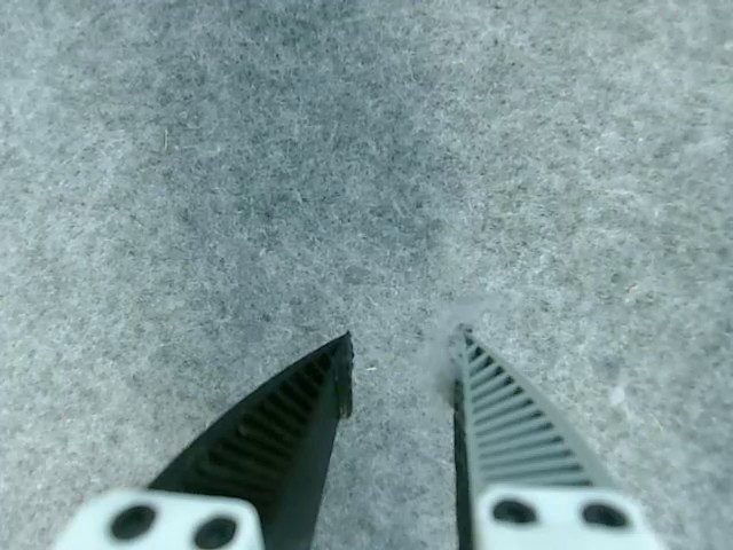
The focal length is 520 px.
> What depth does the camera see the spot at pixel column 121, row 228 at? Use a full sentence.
Seen from the camera, the spot at pixel column 121, row 228 lies at a depth of 17.1 centimetres.
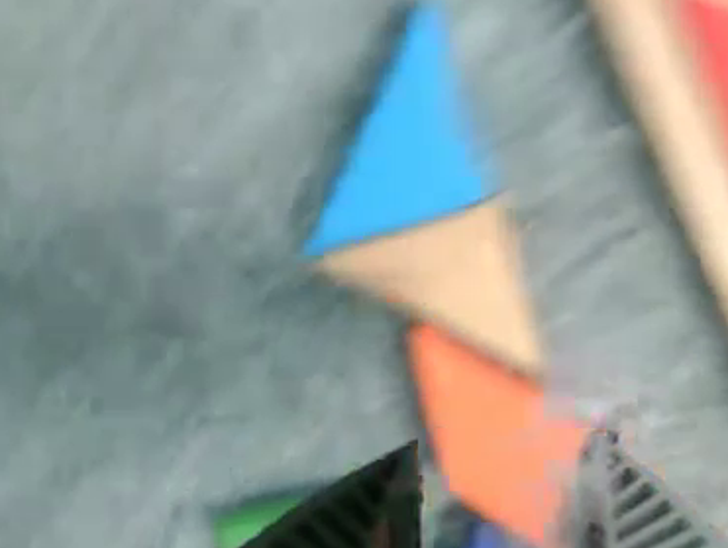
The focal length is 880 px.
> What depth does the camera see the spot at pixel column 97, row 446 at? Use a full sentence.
Seen from the camera, the spot at pixel column 97, row 446 lies at a depth of 19.7 centimetres.
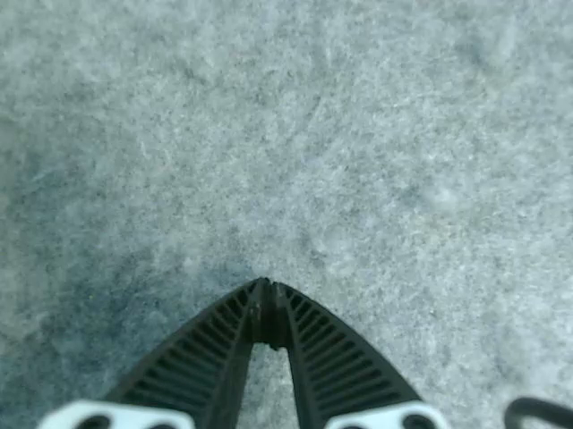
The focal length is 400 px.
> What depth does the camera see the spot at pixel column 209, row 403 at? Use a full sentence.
Seen from the camera, the spot at pixel column 209, row 403 lies at a depth of 7.9 centimetres.
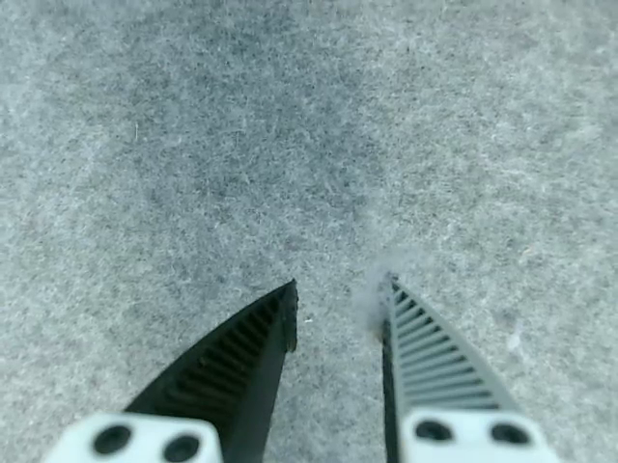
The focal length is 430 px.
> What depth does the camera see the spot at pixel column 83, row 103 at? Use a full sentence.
Seen from the camera, the spot at pixel column 83, row 103 lies at a depth of 17.3 centimetres.
